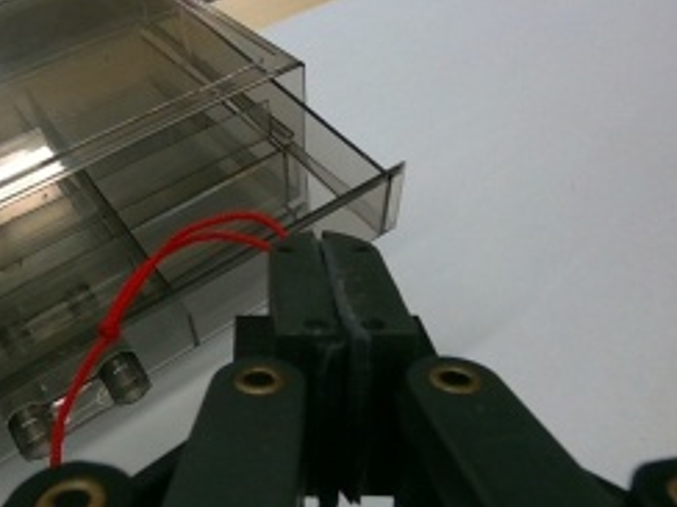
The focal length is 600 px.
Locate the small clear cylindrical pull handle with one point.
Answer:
(92, 400)

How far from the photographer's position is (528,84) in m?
0.39

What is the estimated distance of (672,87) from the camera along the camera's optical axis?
388mm

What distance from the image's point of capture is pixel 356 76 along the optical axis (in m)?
0.39

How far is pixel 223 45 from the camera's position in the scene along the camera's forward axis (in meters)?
0.23

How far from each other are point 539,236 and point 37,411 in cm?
24.0

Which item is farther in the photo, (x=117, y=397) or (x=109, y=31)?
(x=109, y=31)

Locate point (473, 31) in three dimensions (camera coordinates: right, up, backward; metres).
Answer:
(0.093, 0.156, -0.431)

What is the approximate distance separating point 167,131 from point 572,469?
0.18 meters

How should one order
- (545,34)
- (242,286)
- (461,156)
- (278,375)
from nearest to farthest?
(278,375), (242,286), (461,156), (545,34)

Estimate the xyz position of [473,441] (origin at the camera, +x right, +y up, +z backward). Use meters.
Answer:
(0.013, -0.019, -0.063)

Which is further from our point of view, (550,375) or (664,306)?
(664,306)

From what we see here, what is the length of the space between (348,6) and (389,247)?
0.797 feet

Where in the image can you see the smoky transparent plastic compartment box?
[26,159]

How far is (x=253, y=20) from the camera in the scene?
1.577ft

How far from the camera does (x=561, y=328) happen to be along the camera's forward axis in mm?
270

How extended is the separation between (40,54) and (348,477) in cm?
23.5

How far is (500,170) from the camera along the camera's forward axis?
0.34 metres

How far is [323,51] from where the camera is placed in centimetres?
41.5
